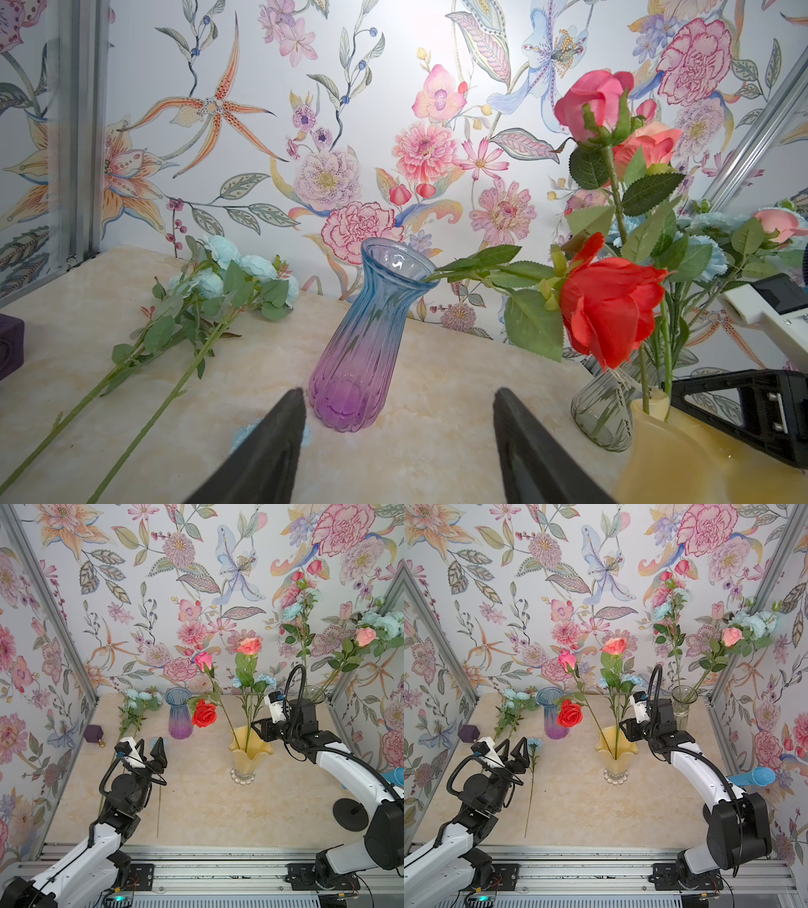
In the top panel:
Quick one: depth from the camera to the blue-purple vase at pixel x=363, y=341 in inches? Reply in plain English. The range from the camera to the blue-purple vase at pixel x=363, y=341 is 12.9 in.
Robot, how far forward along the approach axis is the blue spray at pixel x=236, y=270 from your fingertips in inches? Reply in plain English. The gripper's remaining advance to be level with the blue spray at pixel x=236, y=270 is 11.7 in.
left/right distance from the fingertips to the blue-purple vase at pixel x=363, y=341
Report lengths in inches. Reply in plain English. In the left-right direction, the blue-purple vase at pixel x=363, y=341 is displaced from the claw by 1.7 in left.
